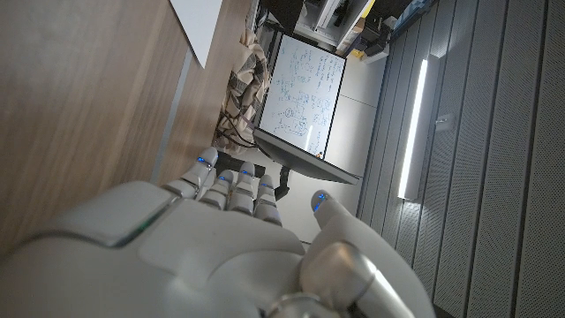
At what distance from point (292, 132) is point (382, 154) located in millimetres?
1065

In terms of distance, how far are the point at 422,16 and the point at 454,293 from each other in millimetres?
2455

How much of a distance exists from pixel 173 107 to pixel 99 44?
0.126 metres

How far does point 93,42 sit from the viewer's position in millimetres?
121

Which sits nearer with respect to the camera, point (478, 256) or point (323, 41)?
point (478, 256)

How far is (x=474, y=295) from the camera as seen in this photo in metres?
1.149

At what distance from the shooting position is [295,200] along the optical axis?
7.724 feet

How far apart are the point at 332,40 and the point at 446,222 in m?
1.895

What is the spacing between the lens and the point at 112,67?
5.53 inches

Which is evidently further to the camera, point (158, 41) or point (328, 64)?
point (328, 64)

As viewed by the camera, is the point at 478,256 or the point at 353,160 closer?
the point at 478,256

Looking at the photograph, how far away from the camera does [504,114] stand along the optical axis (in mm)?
1209

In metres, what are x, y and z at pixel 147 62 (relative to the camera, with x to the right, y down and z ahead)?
(-0.119, -0.085, 0.177)

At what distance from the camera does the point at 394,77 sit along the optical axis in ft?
7.687

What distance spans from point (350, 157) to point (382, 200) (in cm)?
60.5

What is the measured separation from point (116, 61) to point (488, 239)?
1.747 metres

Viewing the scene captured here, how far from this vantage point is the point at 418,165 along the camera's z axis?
1.681 m

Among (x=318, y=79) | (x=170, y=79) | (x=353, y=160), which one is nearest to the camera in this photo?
(x=170, y=79)

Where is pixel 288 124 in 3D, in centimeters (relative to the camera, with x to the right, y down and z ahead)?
(10.1, -38.5, 205.2)

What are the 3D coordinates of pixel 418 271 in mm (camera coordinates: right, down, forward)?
(1079, 766, 1504)

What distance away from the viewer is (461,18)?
1666 millimetres

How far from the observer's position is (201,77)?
1.048ft

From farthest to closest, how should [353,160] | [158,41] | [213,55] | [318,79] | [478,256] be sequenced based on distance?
[353,160] > [318,79] > [478,256] > [213,55] > [158,41]
